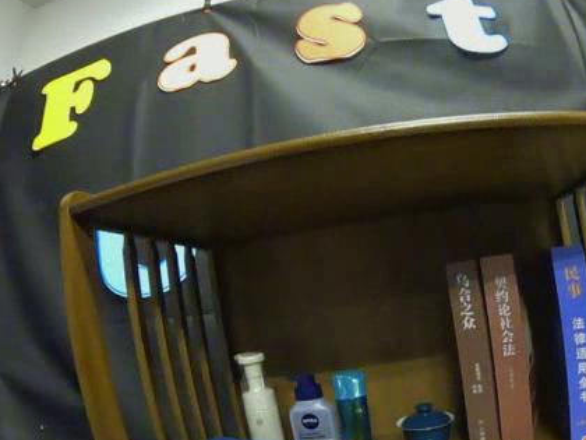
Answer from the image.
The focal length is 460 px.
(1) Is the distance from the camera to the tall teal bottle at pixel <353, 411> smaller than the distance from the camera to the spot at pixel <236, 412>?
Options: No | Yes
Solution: Yes
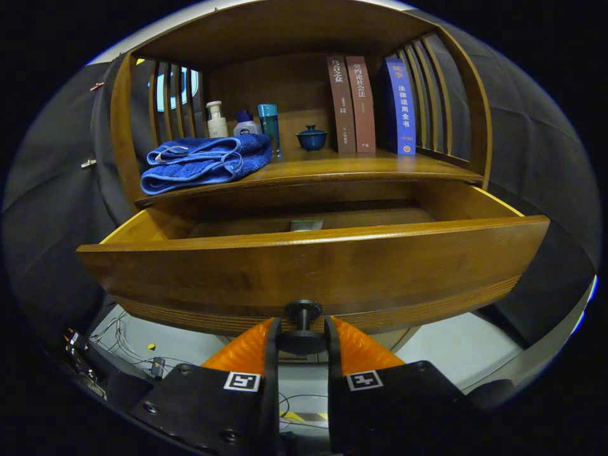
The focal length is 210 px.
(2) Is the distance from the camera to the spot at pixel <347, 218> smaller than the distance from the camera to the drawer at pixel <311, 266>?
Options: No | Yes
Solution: No
